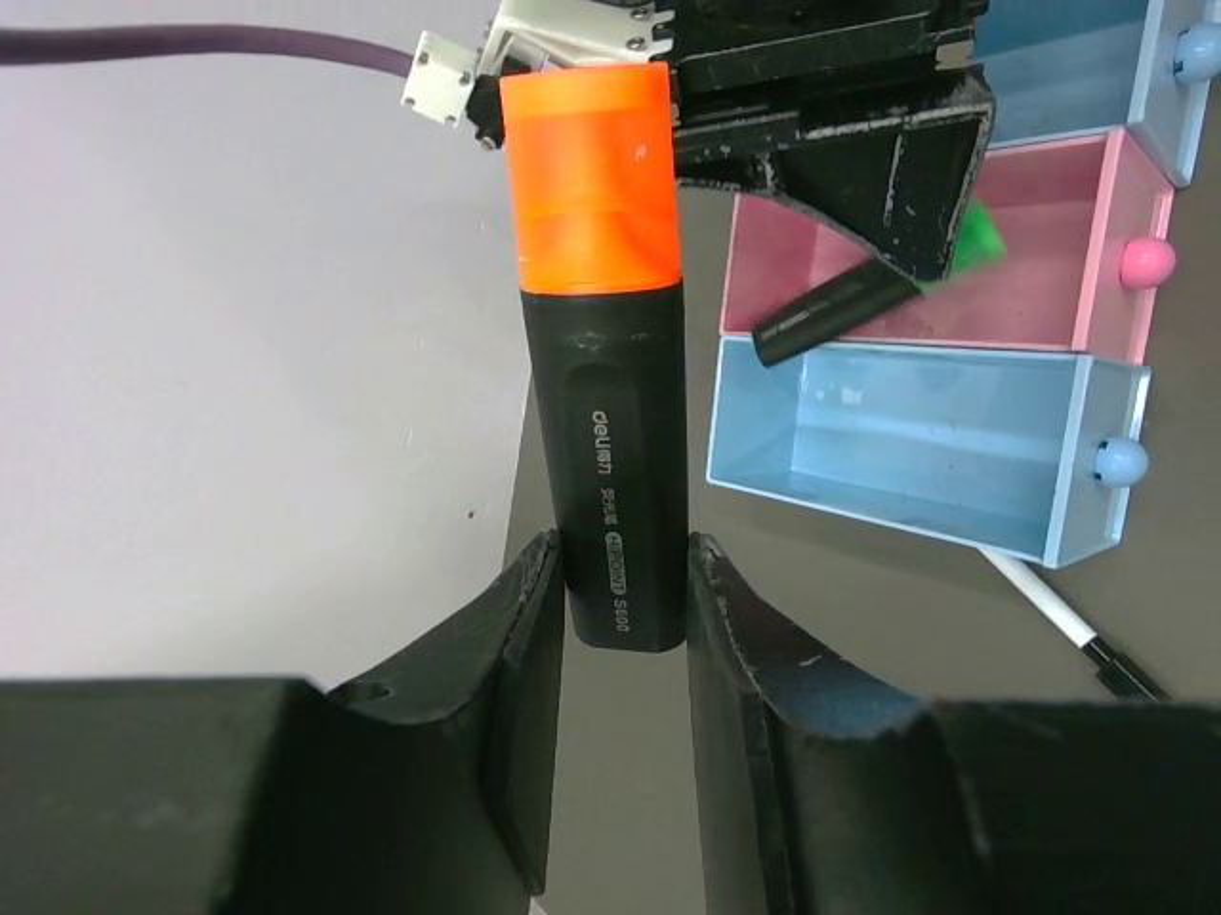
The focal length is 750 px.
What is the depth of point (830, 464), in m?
0.404
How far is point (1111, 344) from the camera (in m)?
0.272
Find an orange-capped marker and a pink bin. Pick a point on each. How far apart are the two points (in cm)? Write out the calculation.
Orange-capped marker: at (586, 132), depth: about 10.9 cm
Pink bin: at (1088, 286), depth: about 25.1 cm
Difference across the image: about 16.5 cm
Depth difference = 25.1 - 10.9 = 14.2 cm
Distance = sqrt(difference across the image^2 + depth difference^2) = sqrt(16.5^2 + 14.2^2) = 21.8 cm
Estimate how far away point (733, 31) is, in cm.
20.6
